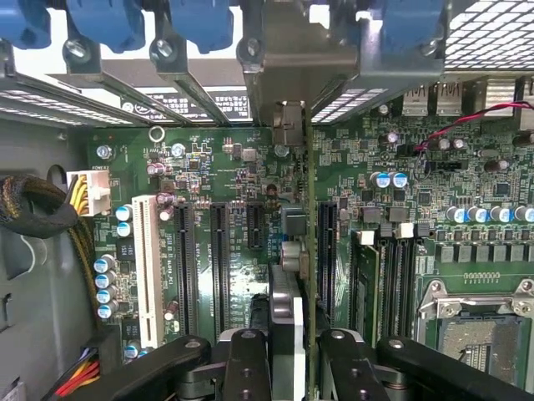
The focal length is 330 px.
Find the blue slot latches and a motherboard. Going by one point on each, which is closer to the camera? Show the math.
Blue slot latches: at (108, 21), depth ~ 6.4 cm
Motherboard: at (217, 175), depth ~ 18.7 cm
Depths: 6.4 < 18.7
Closer: blue slot latches
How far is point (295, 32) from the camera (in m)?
0.074
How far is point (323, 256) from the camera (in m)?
0.186
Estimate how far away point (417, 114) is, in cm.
17.0
